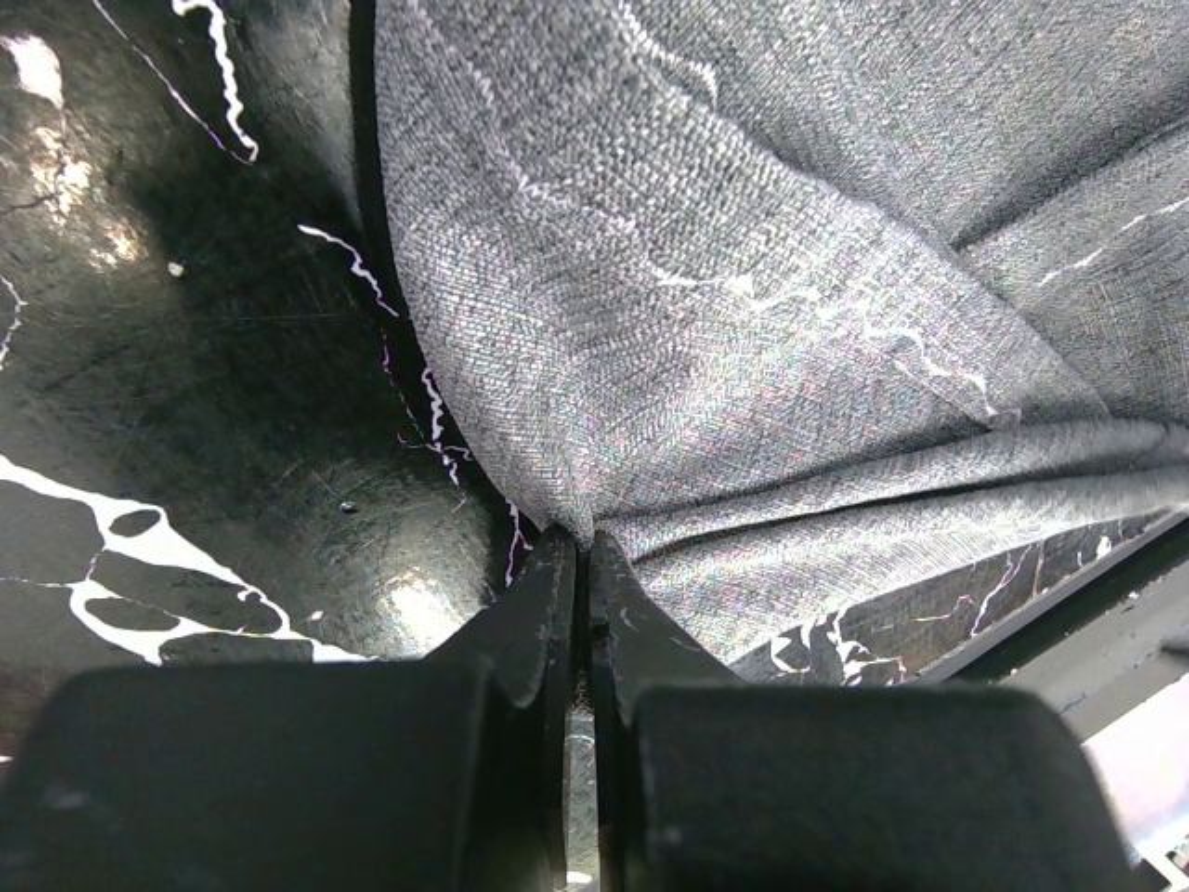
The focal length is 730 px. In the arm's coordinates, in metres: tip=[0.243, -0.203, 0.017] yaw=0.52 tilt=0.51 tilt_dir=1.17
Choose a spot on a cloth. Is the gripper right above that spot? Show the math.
Cloth: pixel (794, 296)
Where the gripper would land: (577, 530)
Offset right in the picture ~ 0.044 m
Offset up in the picture ~ 0.046 m
Picture right, in the arm's axes = (cos(yaw), sin(yaw)) = (cos(0.52), sin(0.52)) = (0.868, 0.497)
Picture up, in the arm's axes = (-sin(yaw), cos(yaw)) = (-0.497, 0.868)
Move = offset right * picture right + offset up * picture up = 0.044 * (0.868, 0.497) + 0.046 * (-0.497, 0.868) = (0.015, 0.062) m
Target = tip + move = (0.243, -0.203) + (0.015, 0.062) = (0.258, -0.141) m
Distance to move = sqrt(0.015**2 + 0.062**2) = 0.064 m
Lined up (within 0.02 m)? 0.064 >= 0.02, so no
